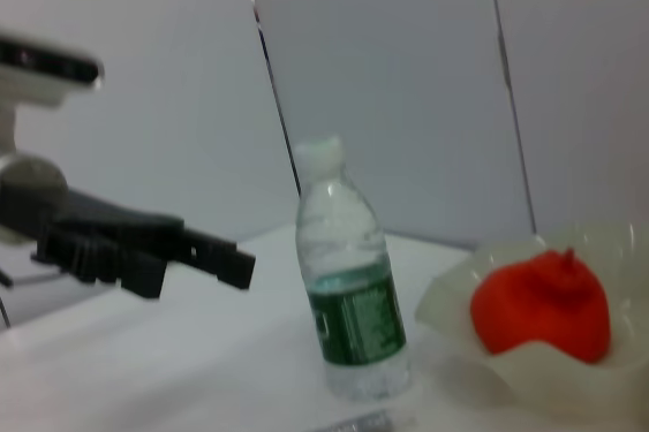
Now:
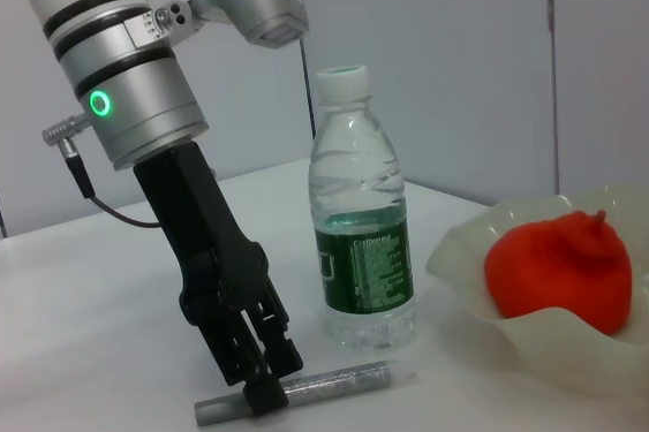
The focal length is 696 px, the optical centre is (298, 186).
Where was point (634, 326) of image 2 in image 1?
[616, 352]
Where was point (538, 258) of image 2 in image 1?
[518, 297]
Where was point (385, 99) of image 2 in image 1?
[363, 159]
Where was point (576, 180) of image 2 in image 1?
[549, 219]
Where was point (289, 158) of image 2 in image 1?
[279, 222]
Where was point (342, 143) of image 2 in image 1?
[324, 208]
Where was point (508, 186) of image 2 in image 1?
[488, 230]
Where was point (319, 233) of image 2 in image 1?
[311, 294]
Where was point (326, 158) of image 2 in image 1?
[311, 224]
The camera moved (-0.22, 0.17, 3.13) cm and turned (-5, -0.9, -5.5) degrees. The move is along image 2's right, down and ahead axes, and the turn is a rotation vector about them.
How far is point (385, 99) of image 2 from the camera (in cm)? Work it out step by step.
Match in image 1: (363, 159)
Lens distortion: small
Without the rotation = (363, 159) rotated by (5, 0.9, 5.5) degrees = (380, 105)
Shift in y = 105 − 99 = 6 px, too small to triangulate
Estimated depth ≈ 78.3 cm
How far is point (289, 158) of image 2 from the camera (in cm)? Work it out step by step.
Match in image 1: (279, 222)
Lens distortion: small
Without the rotation = (279, 222) rotated by (5, 0.9, 5.5) degrees = (289, 160)
Shift in y = 160 − 158 = 2 px, too small to triangulate
Estimated depth ≈ 93.4 cm
